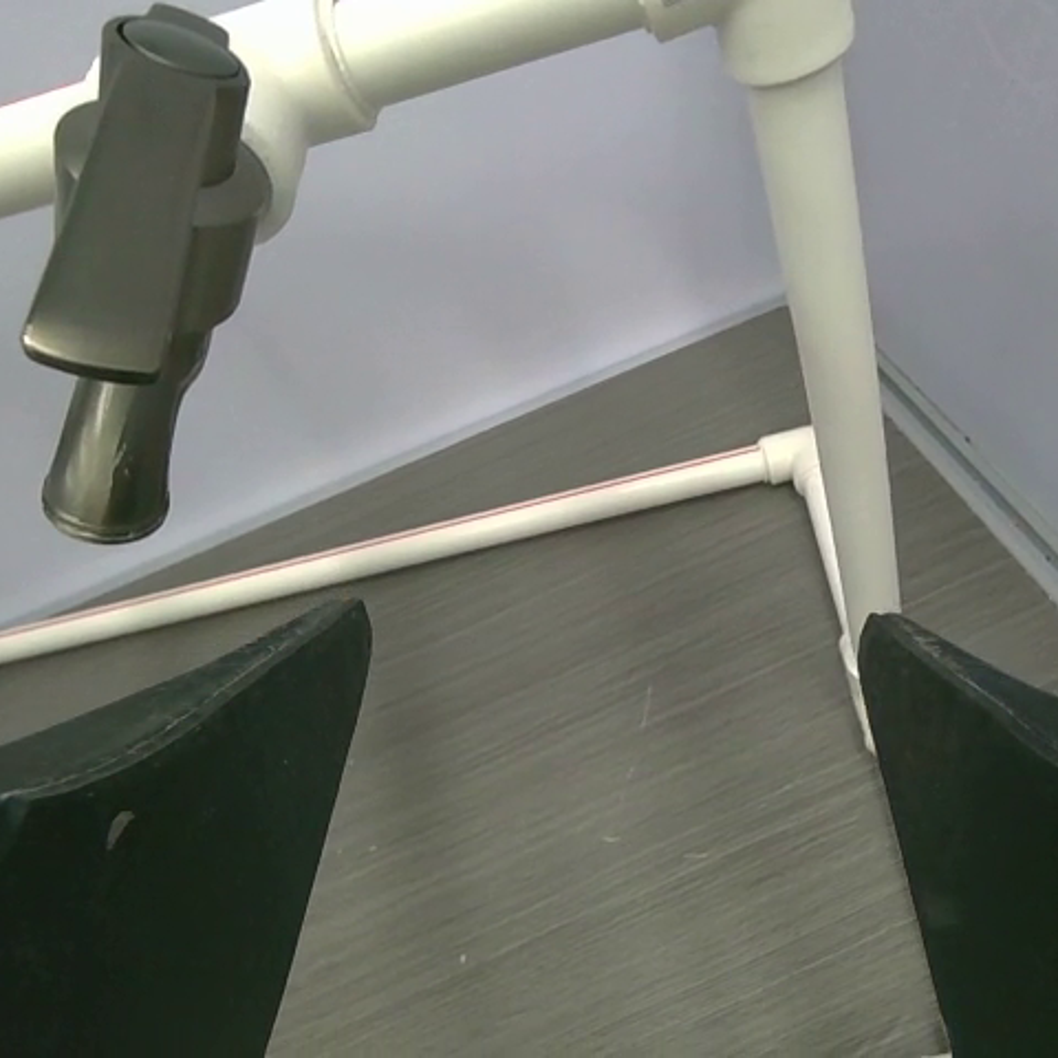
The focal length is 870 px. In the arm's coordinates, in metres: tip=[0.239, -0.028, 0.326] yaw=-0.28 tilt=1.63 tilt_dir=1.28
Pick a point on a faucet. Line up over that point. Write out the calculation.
Faucet: pixel (159, 186)
Going straight down, the gripper lands at: (822, 1052)
Gap right in the picture ~ -0.032 m
Gap up in the picture ~ 0.013 m
Picture right, in the arm's axes = (cos(yaw), sin(yaw)) = (cos(-0.28), sin(-0.28)) = (0.961, -0.276)
Picture up, in the arm's axes = (-sin(yaw), cos(yaw)) = (0.276, 0.961)
Move = gap right * picture right + gap up * picture up = -0.032 * (0.961, -0.276) + 0.013 * (0.276, 0.961) = (-0.027, 0.021) m
Target = tip + move = (0.239, -0.028) + (-0.027, 0.021) = (0.212, -0.007) m
Distance to move = sqrt((-0.027)**2 + 0.021**2) = 0.034 m
Lined up already (within 0.02 m)? 0.034 >= 0.02, so no
